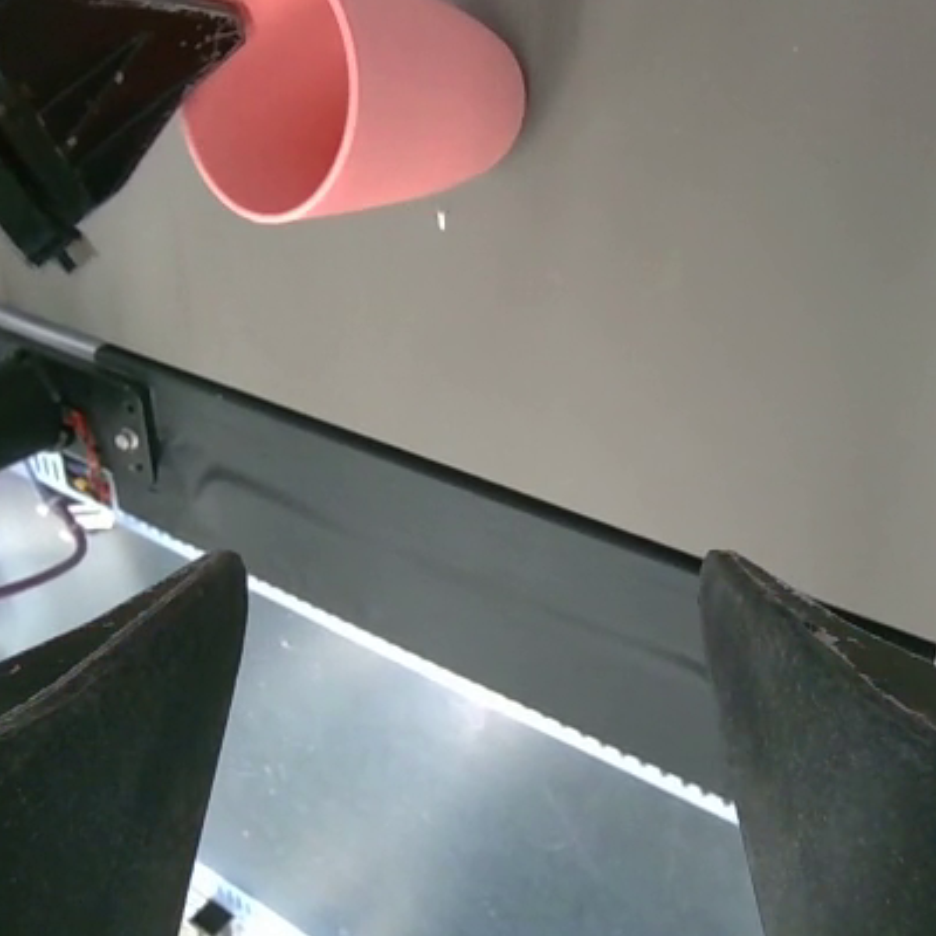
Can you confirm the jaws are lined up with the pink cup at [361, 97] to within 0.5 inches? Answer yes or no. no
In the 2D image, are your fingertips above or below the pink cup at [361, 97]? below
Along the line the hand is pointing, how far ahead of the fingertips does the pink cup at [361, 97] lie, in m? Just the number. 0.157
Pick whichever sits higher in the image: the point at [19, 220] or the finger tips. the point at [19, 220]
